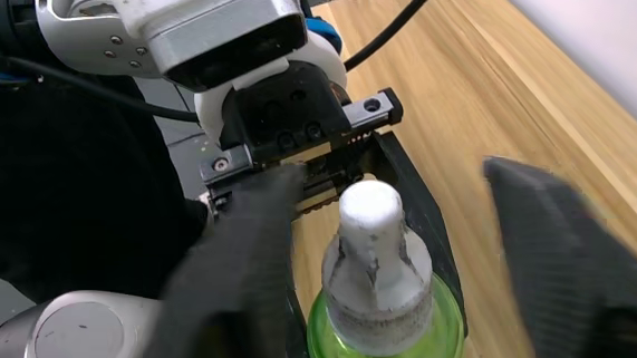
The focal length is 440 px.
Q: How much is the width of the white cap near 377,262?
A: 2.6 cm.
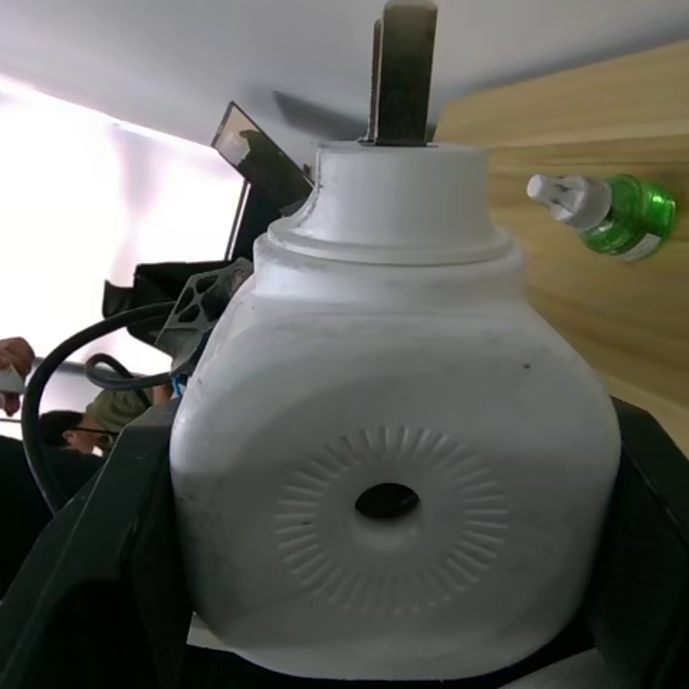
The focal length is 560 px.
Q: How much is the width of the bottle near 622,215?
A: 4.0 cm.
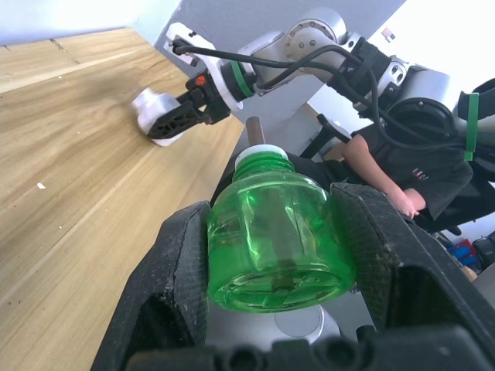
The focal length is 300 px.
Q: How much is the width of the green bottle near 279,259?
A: 3.5 cm.
